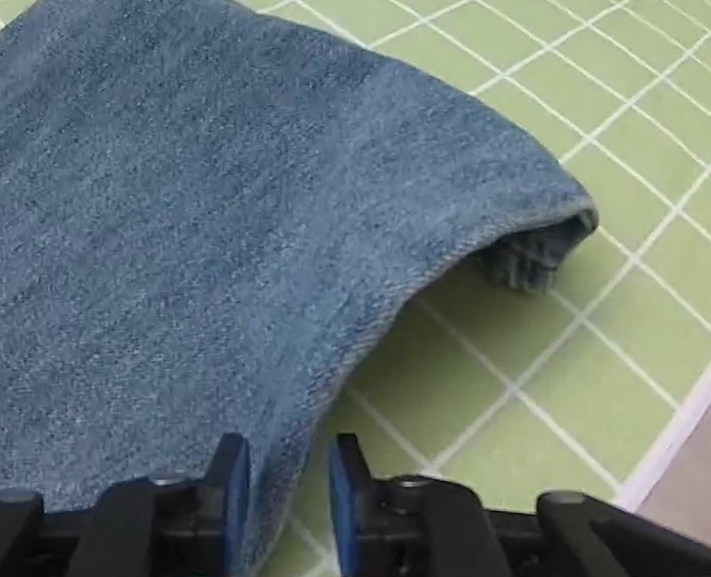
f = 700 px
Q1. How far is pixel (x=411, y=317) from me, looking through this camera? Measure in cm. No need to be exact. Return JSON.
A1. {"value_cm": 21}

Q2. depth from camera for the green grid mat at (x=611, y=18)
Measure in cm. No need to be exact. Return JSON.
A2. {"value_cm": 33}

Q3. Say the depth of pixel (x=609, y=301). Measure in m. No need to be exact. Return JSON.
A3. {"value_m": 0.23}

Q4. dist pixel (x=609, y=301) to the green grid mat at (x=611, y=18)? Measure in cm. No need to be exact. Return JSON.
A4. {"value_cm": 18}

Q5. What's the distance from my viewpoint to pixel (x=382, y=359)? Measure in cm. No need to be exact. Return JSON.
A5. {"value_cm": 20}

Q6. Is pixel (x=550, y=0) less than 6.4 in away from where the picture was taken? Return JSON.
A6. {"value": false}

